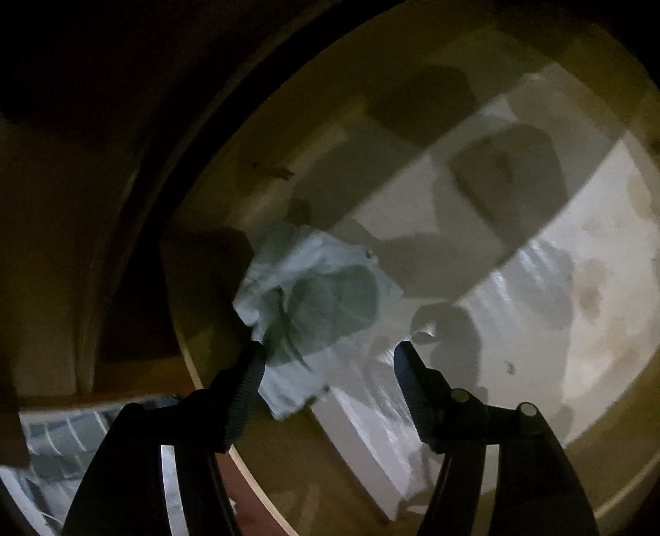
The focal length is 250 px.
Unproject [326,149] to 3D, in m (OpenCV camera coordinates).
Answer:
(-0.002, -0.093, 0.165)

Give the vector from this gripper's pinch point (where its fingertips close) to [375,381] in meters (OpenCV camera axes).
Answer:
(0.028, 0.025, 0.009)

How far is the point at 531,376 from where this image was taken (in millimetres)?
97

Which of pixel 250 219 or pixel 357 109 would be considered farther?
pixel 250 219

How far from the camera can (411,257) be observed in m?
0.14

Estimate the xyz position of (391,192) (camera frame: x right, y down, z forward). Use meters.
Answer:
(0.038, -0.052, 0.142)

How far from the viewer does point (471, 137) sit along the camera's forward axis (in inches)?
4.67

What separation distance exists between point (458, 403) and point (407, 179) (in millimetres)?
122

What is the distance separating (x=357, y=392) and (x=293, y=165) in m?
0.16

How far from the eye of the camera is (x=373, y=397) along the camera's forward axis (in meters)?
0.14

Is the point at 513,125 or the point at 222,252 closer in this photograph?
the point at 513,125

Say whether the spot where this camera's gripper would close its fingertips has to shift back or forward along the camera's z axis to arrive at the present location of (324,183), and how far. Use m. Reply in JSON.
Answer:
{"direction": "forward", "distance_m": 0.034}

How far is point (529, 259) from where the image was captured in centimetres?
10.3

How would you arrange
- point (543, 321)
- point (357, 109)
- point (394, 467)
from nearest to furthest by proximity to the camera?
1. point (543, 321)
2. point (394, 467)
3. point (357, 109)

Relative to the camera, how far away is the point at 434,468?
115 millimetres

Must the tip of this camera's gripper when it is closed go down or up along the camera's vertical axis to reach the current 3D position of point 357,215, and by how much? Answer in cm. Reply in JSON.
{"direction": "up", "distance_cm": 7.4}

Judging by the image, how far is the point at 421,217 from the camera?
0.13 m

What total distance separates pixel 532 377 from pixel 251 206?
224 mm

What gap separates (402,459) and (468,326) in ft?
0.30

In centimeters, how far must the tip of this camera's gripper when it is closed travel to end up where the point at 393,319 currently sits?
3.9

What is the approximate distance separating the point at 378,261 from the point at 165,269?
13.8 centimetres

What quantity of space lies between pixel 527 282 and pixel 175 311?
20.0 centimetres

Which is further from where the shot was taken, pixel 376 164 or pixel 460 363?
pixel 376 164

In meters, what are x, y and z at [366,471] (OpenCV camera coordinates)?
(0.026, 0.130, 0.135)

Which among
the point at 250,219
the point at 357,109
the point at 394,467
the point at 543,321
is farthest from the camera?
the point at 250,219

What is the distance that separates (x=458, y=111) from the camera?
0.12 metres

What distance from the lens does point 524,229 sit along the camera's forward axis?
10.5 cm
